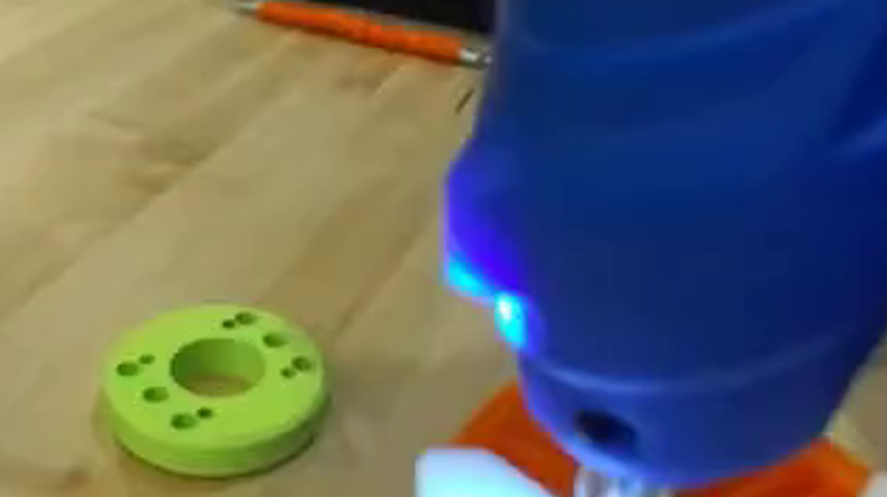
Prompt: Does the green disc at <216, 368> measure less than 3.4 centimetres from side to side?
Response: No

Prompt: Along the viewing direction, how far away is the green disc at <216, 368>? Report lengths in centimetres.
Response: The green disc at <216, 368> sits about 42.6 centimetres away.

